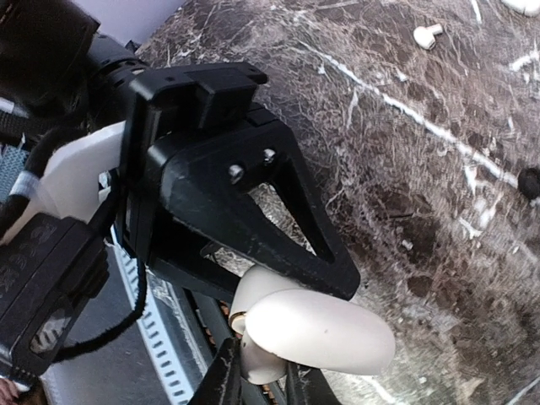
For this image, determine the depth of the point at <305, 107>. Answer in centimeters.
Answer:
23.5 centimeters
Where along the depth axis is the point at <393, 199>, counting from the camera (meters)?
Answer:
0.188 meters
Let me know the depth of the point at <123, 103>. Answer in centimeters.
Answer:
11.4 centimeters
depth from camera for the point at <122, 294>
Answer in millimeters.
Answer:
297 millimeters
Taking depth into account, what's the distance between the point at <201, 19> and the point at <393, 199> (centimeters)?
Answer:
34.6 centimeters
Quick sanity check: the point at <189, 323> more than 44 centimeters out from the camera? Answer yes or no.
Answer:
no
